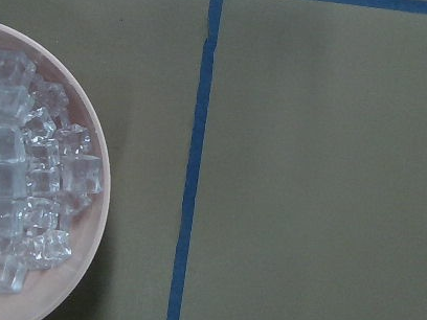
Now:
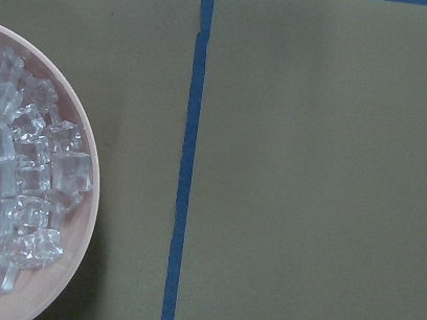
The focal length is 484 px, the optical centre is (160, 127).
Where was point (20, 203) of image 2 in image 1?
[30, 204]
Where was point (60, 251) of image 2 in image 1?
[69, 252]
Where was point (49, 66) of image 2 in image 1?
[62, 70]
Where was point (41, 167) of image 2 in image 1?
[51, 170]
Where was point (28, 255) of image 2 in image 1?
[37, 256]
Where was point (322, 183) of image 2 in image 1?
[326, 188]
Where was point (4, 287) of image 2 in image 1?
[13, 287]
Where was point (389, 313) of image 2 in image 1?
[391, 316]
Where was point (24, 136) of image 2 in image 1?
[35, 139]
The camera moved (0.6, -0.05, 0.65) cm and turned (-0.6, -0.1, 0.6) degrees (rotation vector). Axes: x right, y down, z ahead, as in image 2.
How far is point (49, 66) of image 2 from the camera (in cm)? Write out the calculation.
In image 1: (62, 70)
Lens distortion: small
Without the rotation = (62, 70) rotated by (0.6, 0.1, -0.6) degrees = (62, 66)
Shift in x = 62 - 49 = 13 px
Pixels from centre = 62 - 160 = -98 px
Depth = (focal length * move right - pixels from centre * move ahead) / shift = (484 * 0.6 - (-98) * 0.65) / 13 = (290.4 - (-63.7)) / 13 = 354.1 / 13 = 27.2 cm
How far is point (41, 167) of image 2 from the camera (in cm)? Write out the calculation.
In image 1: (51, 170)
Lens distortion: small
Without the rotation = (51, 170) rotated by (0.6, 0.1, -0.6) degrees = (52, 166)
Shift in x = 52 - 41 = 11 px
Pixels from centre = 52 - 160 = -108 px
Depth = (focal length * move right - pixels from centre * move ahead) / shift = (484 * 0.6 - (-108) * 0.65) / 11 = (290.4 - (-70.2)) / 11 = 360.6 / 11 = 32.8 cm
